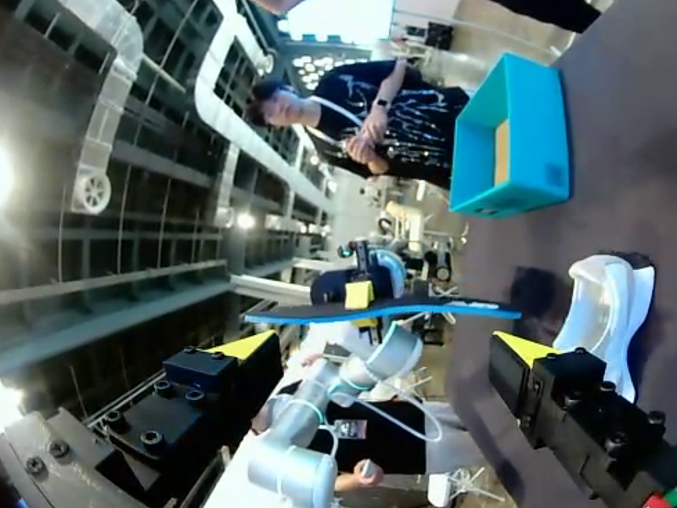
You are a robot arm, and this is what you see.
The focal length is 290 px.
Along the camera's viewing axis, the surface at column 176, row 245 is 518 centimeters out.
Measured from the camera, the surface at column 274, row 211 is 725 centimeters away.
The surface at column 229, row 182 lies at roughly 560 centimeters from the camera.
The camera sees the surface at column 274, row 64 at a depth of 584 centimeters.
